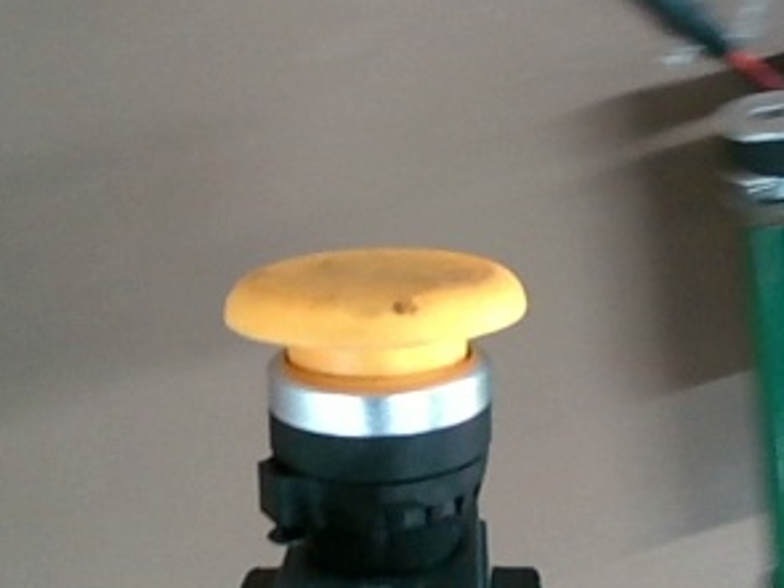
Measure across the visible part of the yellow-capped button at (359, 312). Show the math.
Physical size ≈ 3.8 cm
Endpoints: (227, 312), (522, 312)
Size in the image = 522 - 227 = 295 px
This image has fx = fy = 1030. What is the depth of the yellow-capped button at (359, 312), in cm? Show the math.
Distance = focal length * physical size / size in the image = 1030 * 3.8 / 295 = 13.3 cm
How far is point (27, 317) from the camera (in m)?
0.314
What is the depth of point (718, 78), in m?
0.323
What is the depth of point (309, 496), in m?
0.127
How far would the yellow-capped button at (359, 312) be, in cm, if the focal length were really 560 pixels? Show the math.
Distance = focal length * physical size / size in the image = 560 * 3.8 / 295 = 7.2 cm
